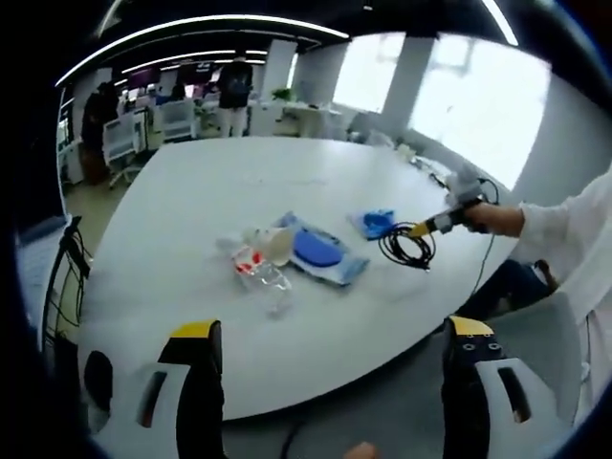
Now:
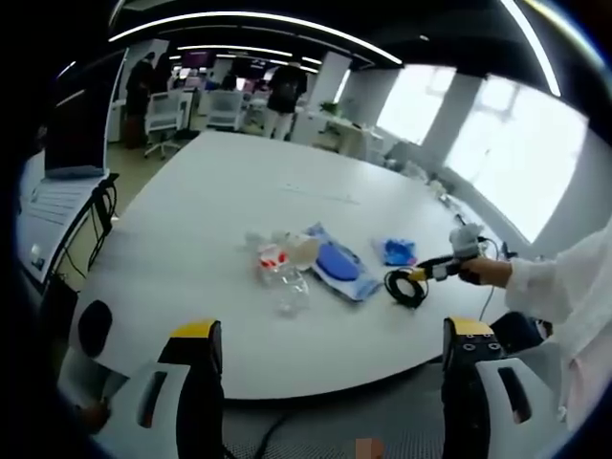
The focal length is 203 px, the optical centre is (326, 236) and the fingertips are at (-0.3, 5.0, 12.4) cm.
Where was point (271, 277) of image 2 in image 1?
[249, 281]
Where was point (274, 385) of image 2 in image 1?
[274, 394]
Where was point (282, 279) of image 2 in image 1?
[261, 281]
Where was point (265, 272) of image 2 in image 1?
[242, 277]
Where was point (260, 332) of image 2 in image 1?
[252, 341]
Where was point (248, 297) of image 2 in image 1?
[232, 307]
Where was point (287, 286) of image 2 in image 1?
[268, 287]
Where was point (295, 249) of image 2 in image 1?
[268, 245]
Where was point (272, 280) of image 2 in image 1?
[251, 284]
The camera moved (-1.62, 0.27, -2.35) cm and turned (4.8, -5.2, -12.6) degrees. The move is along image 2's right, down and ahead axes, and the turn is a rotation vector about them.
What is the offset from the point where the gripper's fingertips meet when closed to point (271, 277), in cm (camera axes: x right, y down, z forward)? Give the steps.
Match in image 1: (249, 281)
Lens distortion: too large to triangulate
Depth ≈ 32.6 cm
Right of the camera ≈ -9.2 cm
Down from the camera ≈ 6.8 cm
Offset = (right, down, depth) - fingertips = (-9.2, 6.8, 32.6) - (-0.3, 5.0, 12.4) = (-8.9, 1.8, 20.2) cm
If I closed now, would that point be between the fingertips? no
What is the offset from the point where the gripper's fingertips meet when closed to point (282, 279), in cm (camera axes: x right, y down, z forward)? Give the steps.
Match in image 1: (261, 281)
Lens distortion: too large to triangulate
Depth ≈ 32.3 cm
Right of the camera ≈ -7.2 cm
Down from the camera ≈ 7.1 cm
Offset = (right, down, depth) - fingertips = (-7.2, 7.1, 32.3) - (-0.3, 5.0, 12.4) = (-6.9, 2.1, 19.9) cm
If I closed now, would that point be between the fingertips? no
